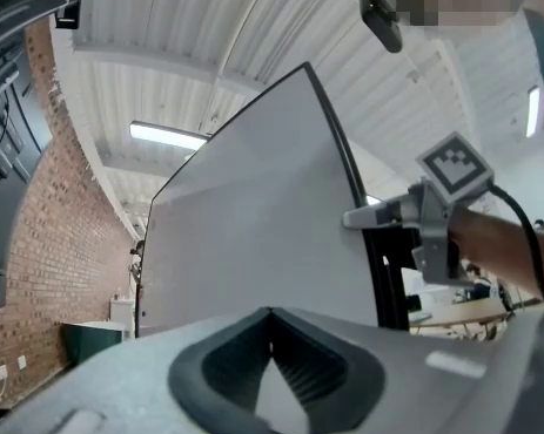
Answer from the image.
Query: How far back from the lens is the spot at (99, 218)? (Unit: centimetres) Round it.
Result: About 171 centimetres.
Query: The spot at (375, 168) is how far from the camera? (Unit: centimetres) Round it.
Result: It's roughly 256 centimetres from the lens.
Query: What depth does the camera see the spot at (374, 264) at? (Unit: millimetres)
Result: Looks like 204 millimetres.
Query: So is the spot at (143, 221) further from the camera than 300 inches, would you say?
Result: No.
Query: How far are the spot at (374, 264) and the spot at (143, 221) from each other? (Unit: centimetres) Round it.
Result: It comes to 395 centimetres.
